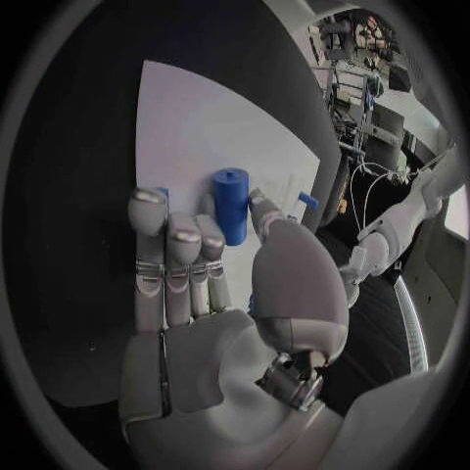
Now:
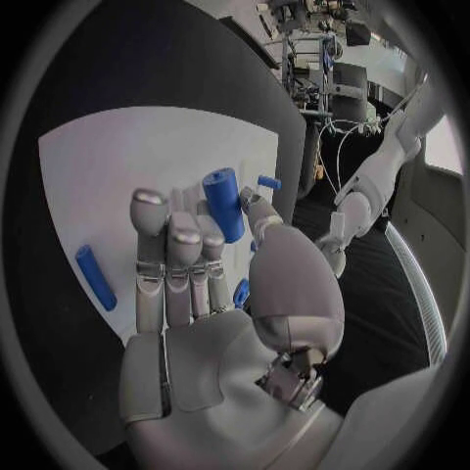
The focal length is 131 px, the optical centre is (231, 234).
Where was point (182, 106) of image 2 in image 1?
[262, 108]
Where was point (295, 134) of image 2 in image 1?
[331, 163]
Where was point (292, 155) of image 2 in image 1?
[325, 181]
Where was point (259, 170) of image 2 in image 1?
[302, 187]
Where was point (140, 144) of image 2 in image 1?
[229, 124]
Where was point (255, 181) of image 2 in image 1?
[296, 196]
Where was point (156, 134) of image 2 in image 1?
[242, 122]
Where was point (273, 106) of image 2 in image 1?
[320, 133]
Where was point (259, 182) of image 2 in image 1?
[300, 198]
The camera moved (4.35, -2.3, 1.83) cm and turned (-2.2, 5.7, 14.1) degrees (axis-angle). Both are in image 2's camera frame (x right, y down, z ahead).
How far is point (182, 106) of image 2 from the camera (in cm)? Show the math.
Same point in image 1: (262, 108)
Lens distortion: too large to triangulate
Depth ≈ 10.5 cm
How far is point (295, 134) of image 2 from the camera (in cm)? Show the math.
Same point in image 1: (331, 163)
Lens distortion: too large to triangulate
Depth ≈ 38.5 cm
